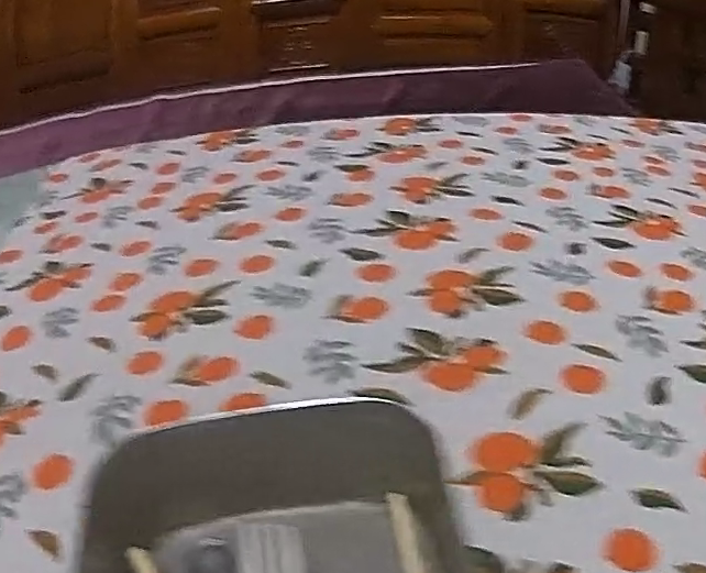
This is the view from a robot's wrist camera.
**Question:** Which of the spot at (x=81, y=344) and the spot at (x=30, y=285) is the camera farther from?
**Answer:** the spot at (x=30, y=285)

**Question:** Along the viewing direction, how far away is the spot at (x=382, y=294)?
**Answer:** 388 mm

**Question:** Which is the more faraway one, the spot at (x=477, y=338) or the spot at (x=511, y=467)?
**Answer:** the spot at (x=477, y=338)

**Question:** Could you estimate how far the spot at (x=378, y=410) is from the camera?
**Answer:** 233 mm

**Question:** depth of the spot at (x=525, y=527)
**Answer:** 245 mm

